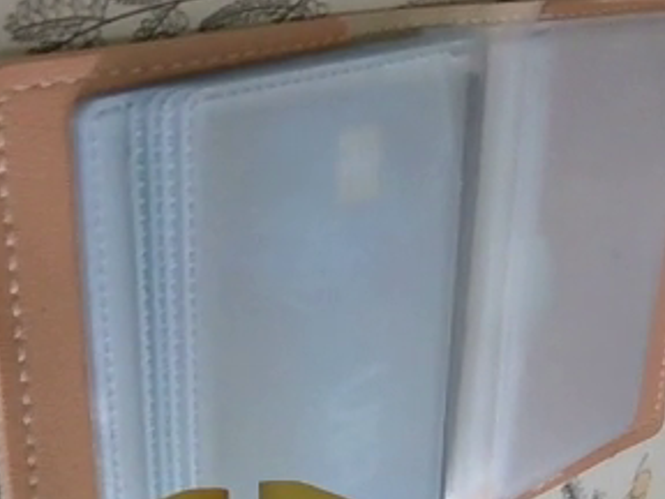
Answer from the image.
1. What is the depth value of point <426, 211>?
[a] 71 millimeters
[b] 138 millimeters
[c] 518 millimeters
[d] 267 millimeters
[b] 138 millimeters
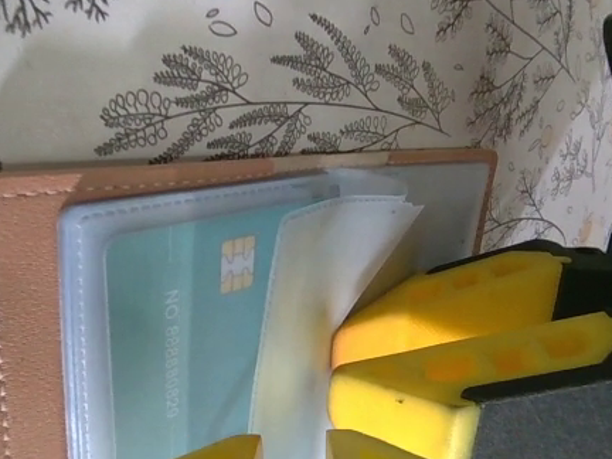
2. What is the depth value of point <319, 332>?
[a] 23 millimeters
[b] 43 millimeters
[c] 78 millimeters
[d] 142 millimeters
[d] 142 millimeters
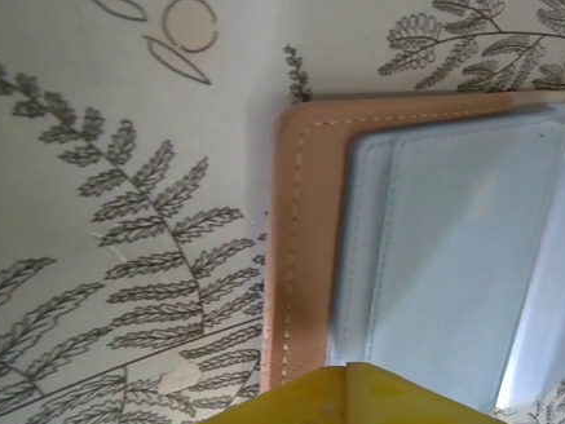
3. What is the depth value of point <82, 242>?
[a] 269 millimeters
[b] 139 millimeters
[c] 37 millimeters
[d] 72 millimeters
[d] 72 millimeters
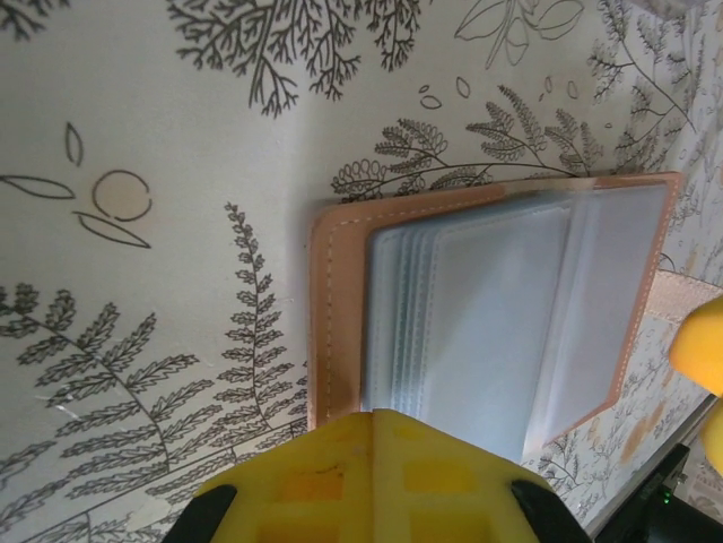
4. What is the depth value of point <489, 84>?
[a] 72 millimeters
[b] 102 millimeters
[b] 102 millimeters
